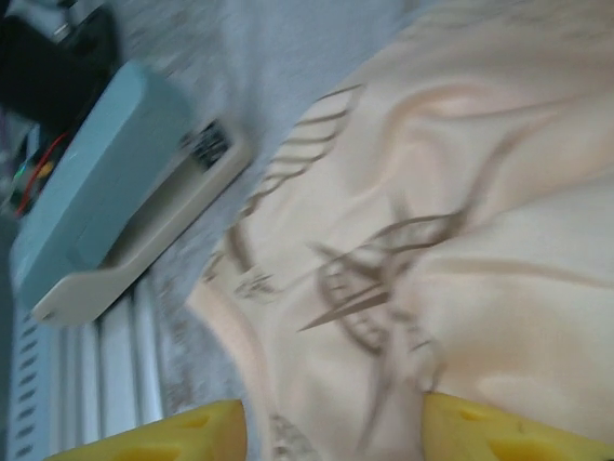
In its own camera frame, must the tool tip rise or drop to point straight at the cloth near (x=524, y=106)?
Up from the camera's view.
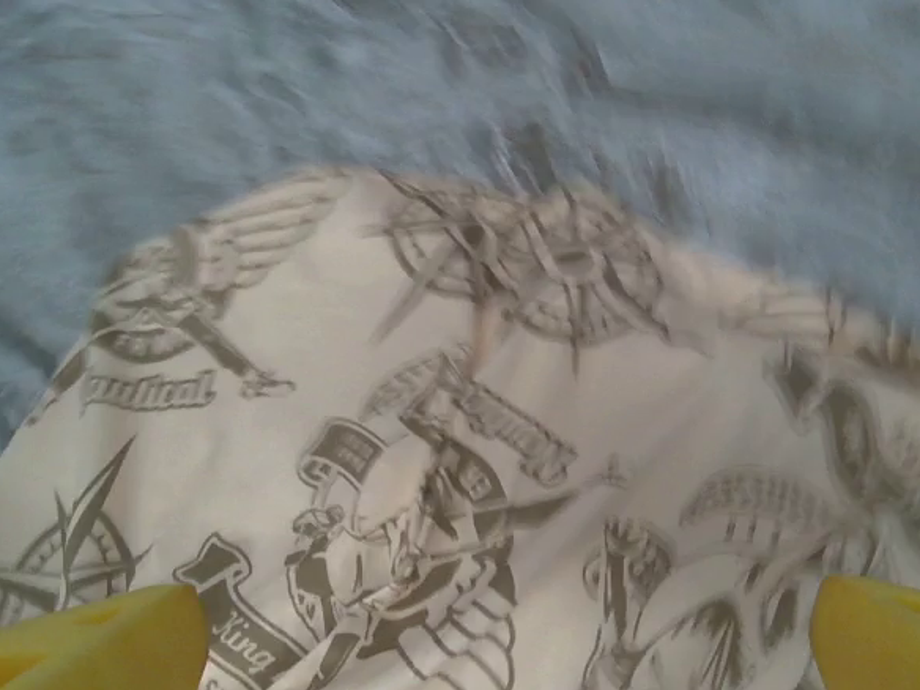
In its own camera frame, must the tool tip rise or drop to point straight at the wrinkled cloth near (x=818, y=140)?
Up from the camera's view.
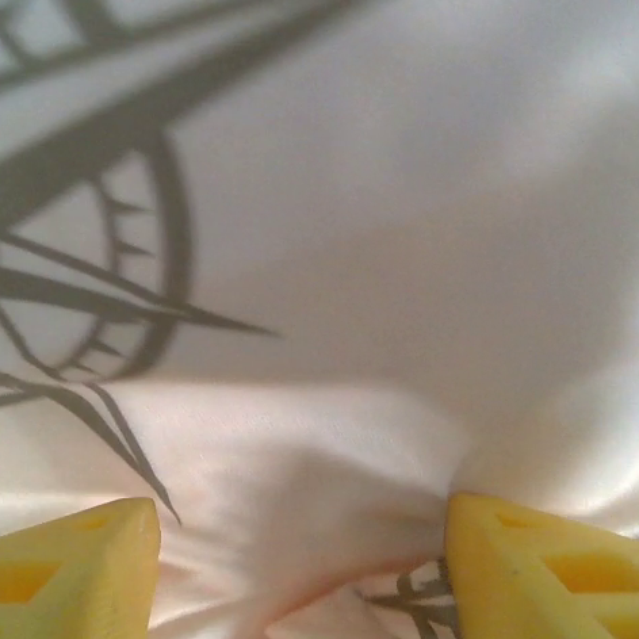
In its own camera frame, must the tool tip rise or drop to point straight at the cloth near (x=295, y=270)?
Up from the camera's view.
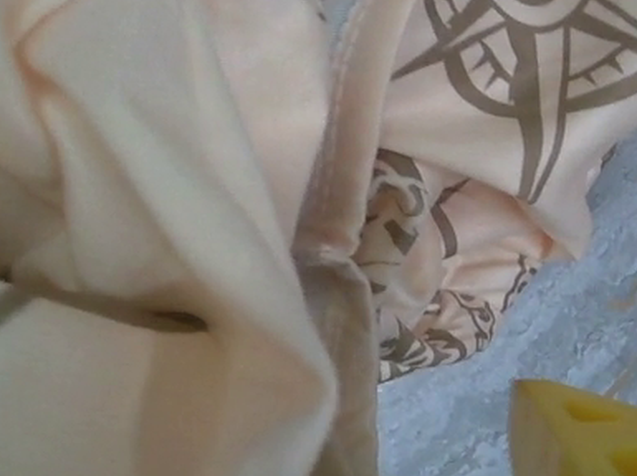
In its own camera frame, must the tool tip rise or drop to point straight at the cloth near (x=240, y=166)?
Up from the camera's view.
